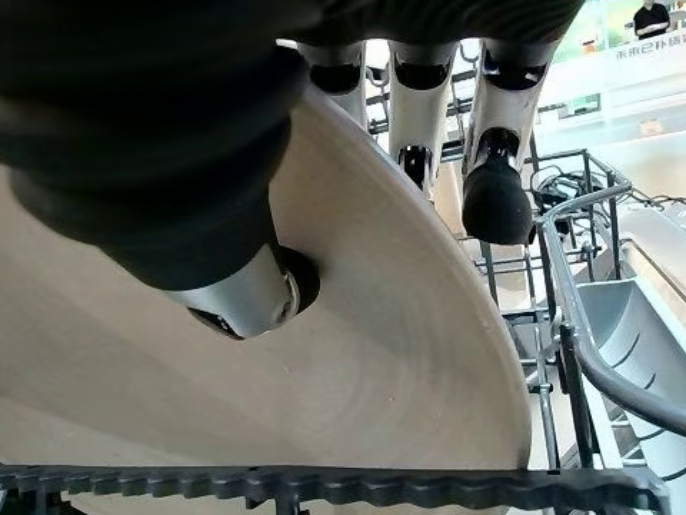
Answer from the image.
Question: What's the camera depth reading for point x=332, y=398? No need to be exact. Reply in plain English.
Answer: Looks like 16 centimeters.

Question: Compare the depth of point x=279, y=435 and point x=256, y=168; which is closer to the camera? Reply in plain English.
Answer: Point x=256, y=168, I think.

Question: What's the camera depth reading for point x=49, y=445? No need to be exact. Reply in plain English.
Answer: Roughly 20 centimeters.

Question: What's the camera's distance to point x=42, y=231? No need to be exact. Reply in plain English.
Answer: 14 centimeters, roughly.

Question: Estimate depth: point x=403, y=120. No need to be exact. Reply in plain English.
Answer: Roughly 16 centimeters.

